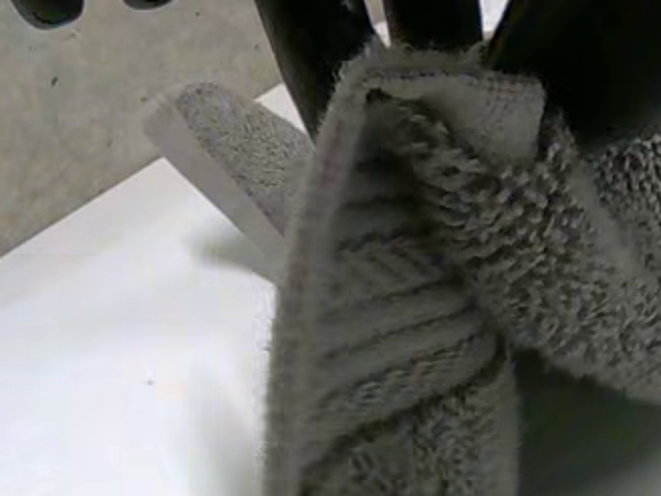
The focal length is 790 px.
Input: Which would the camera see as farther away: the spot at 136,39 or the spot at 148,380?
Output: The spot at 136,39
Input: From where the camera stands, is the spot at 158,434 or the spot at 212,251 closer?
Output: The spot at 158,434
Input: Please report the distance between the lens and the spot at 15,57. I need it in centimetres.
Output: ~64.4 centimeters
